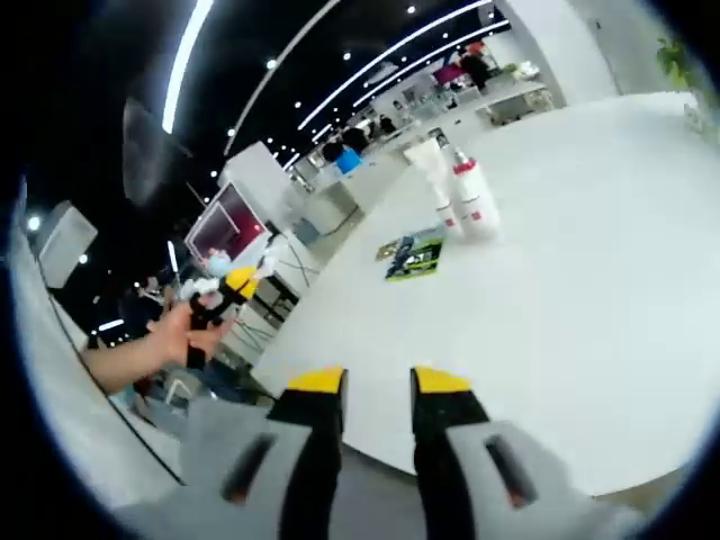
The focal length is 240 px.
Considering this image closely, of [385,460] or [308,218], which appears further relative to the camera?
[308,218]

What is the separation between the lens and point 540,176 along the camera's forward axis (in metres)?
0.400

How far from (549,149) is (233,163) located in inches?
197.36

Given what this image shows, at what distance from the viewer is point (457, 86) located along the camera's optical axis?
3413mm

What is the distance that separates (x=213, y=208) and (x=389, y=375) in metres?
0.792

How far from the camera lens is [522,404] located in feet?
0.523

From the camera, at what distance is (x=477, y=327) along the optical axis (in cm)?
26.2

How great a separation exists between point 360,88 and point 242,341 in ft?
19.956

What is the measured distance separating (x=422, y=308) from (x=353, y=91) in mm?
6367

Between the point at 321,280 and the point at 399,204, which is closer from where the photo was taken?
the point at 321,280

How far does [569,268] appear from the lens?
0.740ft

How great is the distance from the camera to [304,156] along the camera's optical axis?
5.109m

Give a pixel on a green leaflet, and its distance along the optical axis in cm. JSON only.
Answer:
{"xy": [412, 257], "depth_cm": 47.5}

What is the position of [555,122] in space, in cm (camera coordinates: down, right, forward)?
(-51.8, 65.5, 55.1)

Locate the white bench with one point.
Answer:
(585,281)

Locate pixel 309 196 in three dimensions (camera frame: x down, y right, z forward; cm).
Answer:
(-115.9, -113.0, 382.4)

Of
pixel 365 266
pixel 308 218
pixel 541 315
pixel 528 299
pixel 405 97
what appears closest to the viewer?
pixel 541 315

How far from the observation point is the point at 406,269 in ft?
1.496

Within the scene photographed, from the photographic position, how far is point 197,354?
25.4 centimetres

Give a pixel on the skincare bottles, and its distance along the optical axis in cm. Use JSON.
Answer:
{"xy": [459, 194], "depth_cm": 34.6}
